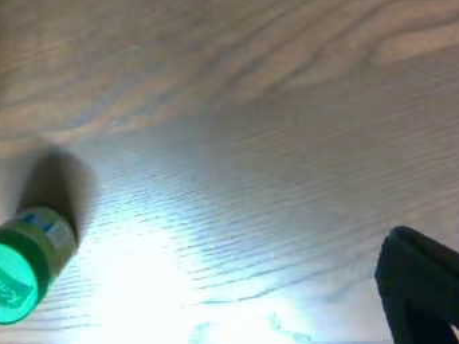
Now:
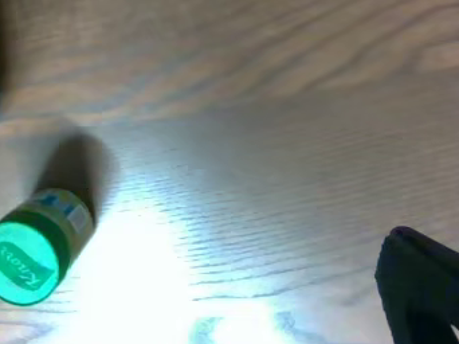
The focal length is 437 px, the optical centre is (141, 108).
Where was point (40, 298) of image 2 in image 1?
[23, 316]
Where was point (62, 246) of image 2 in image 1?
[40, 263]
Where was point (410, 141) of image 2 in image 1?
[375, 134]
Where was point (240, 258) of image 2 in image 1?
[222, 262]
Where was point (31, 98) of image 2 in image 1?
[7, 120]
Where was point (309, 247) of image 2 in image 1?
[288, 247]
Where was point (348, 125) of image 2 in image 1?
[314, 123]
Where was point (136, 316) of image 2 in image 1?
[125, 328]
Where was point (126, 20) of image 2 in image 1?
[91, 38]
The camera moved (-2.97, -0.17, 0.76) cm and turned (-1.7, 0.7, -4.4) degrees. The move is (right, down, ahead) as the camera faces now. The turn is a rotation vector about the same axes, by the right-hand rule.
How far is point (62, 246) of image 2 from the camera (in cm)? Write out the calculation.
Same point in image 1: (40, 263)
Lens distortion: small
Corrected for the turn = (40, 263) rotated by (1.7, -0.7, 4.4) degrees = (24, 241)
Shift in x = 24 - 62 = -38 px
Pixels from centre = 24 - 141 = -117 px
Depth = (focal length × move right - pixels from centre × move ahead) / shift = (437 × (-2.97) - (-117) × 0.76) / (-38) = (-1297.89 - (-88.92)) / (-38) = -1208.97 / (-38) = 31.8 cm
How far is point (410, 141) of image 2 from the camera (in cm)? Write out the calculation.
Same point in image 1: (375, 134)
Lens distortion: small
Corrected for the turn = (375, 134) rotated by (1.7, -0.7, 4.4) degrees = (366, 138)
Shift in x = 366 - 410 = -44 px
Pixels from centre = 366 - 141 = 225 px
Depth = (focal length × move right - pixels from centre × move ahead) / shift = (437 × (-2.97) - 225 × 0.76) / (-44) = (-1297.89 - 171) / (-44) = -1468.89 / (-44) = 33.4 cm
